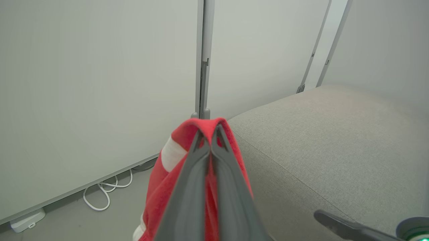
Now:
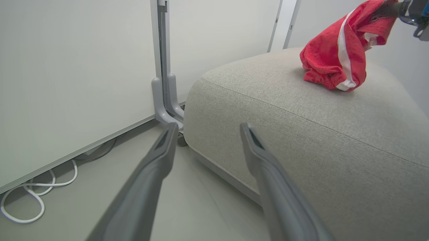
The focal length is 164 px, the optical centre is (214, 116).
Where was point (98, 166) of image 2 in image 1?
[146, 176]
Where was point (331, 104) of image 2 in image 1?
[320, 168]
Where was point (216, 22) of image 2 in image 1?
[249, 65]
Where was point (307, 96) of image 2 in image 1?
[303, 158]
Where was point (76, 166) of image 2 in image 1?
[132, 174]
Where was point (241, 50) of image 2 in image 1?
[272, 84]
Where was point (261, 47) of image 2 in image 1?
[295, 79]
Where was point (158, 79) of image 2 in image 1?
[196, 113]
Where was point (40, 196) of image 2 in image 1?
[107, 192]
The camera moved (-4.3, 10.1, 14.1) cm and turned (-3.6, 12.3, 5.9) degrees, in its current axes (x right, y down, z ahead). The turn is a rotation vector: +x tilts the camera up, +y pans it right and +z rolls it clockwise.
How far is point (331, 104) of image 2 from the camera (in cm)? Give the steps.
Match in image 1: (320, 168)
Lens distortion: small
Corrected for the turn = (320, 168) rotated by (3.6, -12.3, -5.9) degrees = (278, 144)
Disparity in x = 278 - 331 = -53 px
Pixels from centre = 278 - 214 = 64 px
Depth = (focal length × move right - pixels from centre × move ahead) / disparity = (164 × (-4.3) - 64 × 14.1) / (-53) = (-705.2 - 902.4) / (-53) = -1607.6 / (-53) = 30.3 cm
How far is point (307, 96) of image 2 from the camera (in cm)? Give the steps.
Match in image 1: (303, 158)
Lens distortion: small
Corrected for the turn = (303, 158) rotated by (3.6, -12.3, -5.9) degrees = (264, 137)
Disparity in x = 264 - 307 = -43 px
Pixels from centre = 264 - 214 = 50 px
Depth = (focal length × move right - pixels from centre × move ahead) / disparity = (164 × (-4.3) - 50 × 14.1) / (-43) = (-705.2 - 705) / (-43) = -1410.2 / (-43) = 32.8 cm
